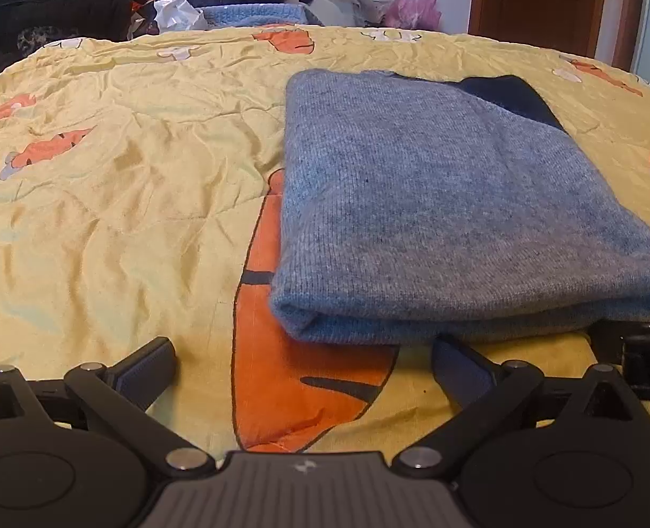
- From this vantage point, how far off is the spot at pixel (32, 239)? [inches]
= 7.2
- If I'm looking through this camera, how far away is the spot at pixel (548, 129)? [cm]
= 21.8
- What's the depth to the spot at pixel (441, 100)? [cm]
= 23.2
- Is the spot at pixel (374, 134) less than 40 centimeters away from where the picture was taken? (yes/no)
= yes
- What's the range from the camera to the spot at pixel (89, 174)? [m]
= 0.231
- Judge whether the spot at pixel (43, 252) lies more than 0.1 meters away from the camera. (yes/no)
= yes
